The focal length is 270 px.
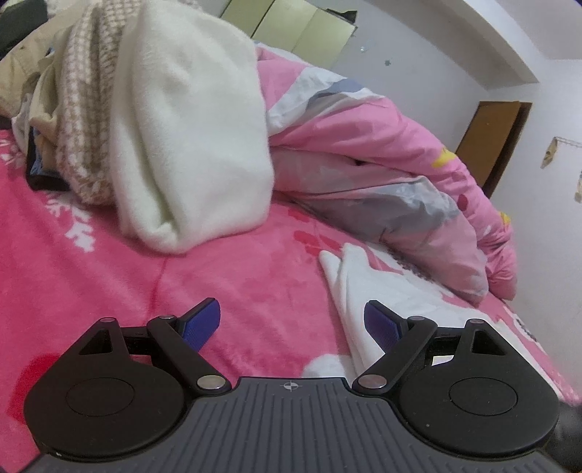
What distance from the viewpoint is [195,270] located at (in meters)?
0.191

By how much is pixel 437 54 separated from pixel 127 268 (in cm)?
315.5

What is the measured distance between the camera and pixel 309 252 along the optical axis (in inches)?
13.44

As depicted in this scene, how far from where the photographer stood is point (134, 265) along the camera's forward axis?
15.8cm

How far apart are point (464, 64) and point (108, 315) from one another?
338.0cm

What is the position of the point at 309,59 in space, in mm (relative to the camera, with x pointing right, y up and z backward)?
(134, 1400, -1825)

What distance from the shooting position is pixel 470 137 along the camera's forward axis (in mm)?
2302

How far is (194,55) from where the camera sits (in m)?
0.203

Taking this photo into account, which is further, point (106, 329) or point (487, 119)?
point (487, 119)

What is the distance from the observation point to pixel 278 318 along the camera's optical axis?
191mm

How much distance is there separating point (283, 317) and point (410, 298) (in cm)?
20.8

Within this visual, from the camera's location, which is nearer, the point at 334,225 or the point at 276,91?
the point at 276,91

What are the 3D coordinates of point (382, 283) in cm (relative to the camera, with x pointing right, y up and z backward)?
(11.2, -5.8, -32.7)

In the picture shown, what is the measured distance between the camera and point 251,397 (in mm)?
55

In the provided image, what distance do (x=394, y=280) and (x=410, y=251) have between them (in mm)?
212

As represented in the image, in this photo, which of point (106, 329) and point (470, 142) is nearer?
point (106, 329)

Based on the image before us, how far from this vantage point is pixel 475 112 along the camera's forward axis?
2.305 metres

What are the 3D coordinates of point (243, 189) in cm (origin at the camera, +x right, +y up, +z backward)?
(-5.2, 5.1, -28.2)

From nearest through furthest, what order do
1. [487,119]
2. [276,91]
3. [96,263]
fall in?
1. [96,263]
2. [276,91]
3. [487,119]

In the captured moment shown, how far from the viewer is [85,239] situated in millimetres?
149

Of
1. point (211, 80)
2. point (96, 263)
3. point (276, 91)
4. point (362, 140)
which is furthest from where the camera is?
point (362, 140)

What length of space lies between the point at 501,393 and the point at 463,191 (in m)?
0.663

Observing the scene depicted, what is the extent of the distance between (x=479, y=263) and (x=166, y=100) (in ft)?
2.204
